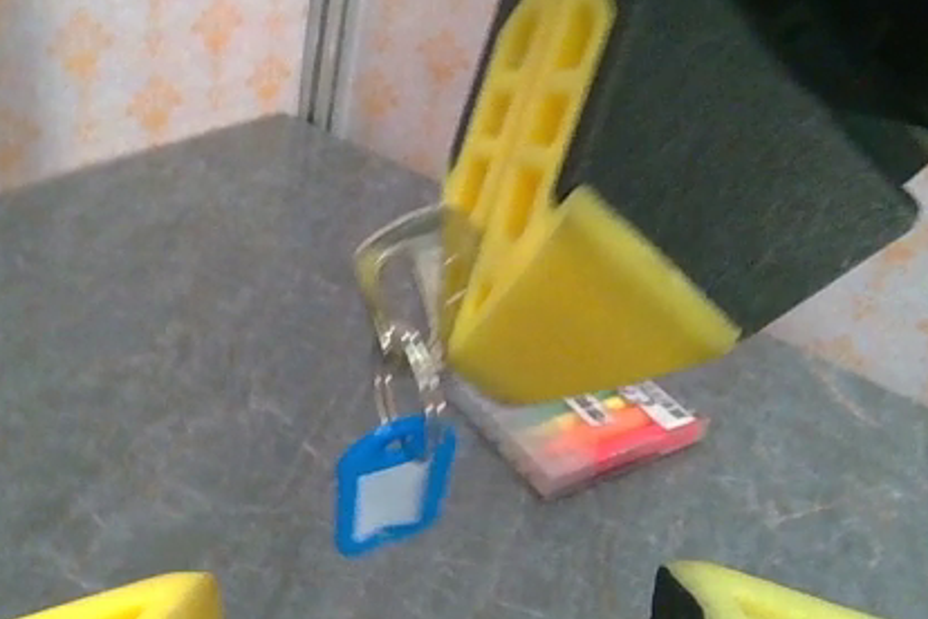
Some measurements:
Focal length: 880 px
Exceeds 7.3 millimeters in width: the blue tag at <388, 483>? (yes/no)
Yes
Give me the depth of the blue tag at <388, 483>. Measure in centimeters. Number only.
13.7
